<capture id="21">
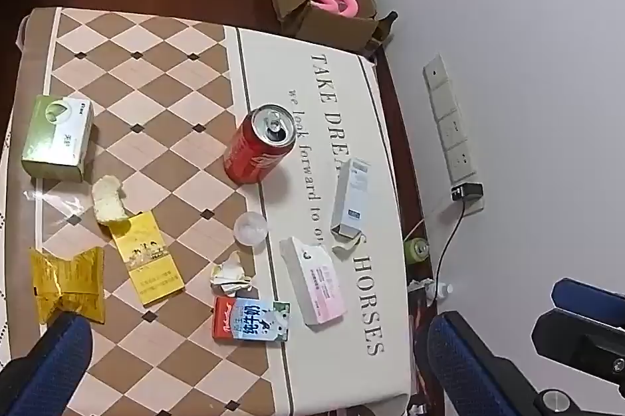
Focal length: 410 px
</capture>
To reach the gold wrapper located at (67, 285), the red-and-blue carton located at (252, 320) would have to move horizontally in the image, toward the left.
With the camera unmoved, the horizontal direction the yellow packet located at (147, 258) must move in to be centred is right.
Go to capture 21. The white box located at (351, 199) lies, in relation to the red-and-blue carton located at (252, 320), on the right side of it in the image.
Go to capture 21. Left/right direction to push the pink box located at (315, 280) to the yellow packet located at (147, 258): left.
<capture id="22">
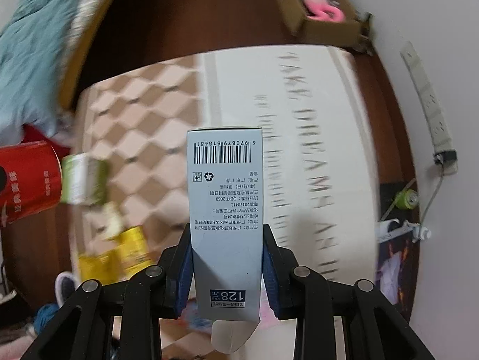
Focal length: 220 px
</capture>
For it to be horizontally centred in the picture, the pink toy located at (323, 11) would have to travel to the left.
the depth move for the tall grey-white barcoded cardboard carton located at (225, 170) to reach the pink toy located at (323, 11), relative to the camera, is farther
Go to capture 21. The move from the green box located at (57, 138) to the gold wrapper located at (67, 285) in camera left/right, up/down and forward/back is 23 mm to the right, 157 mm down and 24 mm back.
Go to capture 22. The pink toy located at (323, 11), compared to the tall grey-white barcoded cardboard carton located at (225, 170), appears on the right side in the image.
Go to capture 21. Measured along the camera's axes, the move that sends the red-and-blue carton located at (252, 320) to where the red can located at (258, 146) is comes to 8 mm to the right, 195 mm up and 9 mm back.
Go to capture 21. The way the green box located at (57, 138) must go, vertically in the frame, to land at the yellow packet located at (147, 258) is down.
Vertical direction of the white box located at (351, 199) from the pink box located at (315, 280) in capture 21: up
